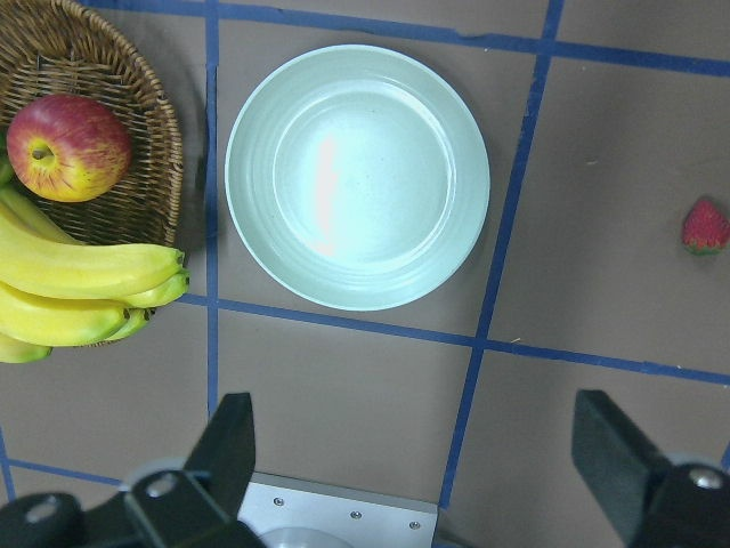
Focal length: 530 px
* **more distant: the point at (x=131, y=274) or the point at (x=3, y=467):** The point at (x=3, y=467).
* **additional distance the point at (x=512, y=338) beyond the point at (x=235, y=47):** 0.068 m.
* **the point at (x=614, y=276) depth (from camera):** 0.425 m.
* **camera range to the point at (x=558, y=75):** 0.372 m.
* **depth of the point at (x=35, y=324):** 0.384 m.
